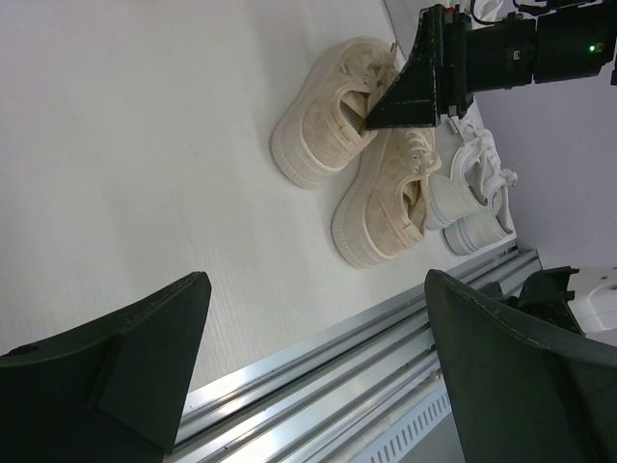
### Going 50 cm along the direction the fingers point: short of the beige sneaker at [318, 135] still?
no

